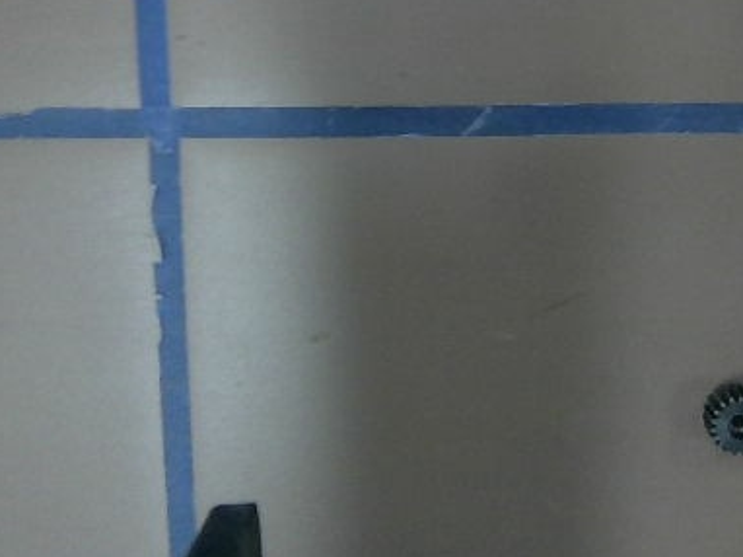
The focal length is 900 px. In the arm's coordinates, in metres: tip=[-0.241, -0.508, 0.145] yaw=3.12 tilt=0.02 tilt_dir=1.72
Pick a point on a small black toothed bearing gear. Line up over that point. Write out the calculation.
Small black toothed bearing gear: pixel (738, 419)
Where the gripper would land: (498, 305)
Gap right in the picture ≈ 0.081 m
Gap up in the picture ≈ -0.042 m
Picture right, in the arm's axes = (cos(yaw), sin(yaw)) = (cos(3.12), sin(3.12)) = (-1.000, 0.022)
Picture up, in the arm's axes = (-sin(yaw), cos(yaw)) = (-0.022, -1.000)
Move = gap right × picture right + gap up × picture up = 0.081 × (-1.000, 0.022) + (-0.042) × (-0.022, -1.000) = (-0.080, 0.044) m
Target = tip + move = (-0.241, -0.508) + (-0.080, 0.044) = (-0.321, -0.464) m
Length of the move = √((-0.080)² + 0.044²) = 0.091 m
Lined up already (within 0.02 m)? 0.091 ≥ 0.02, so no
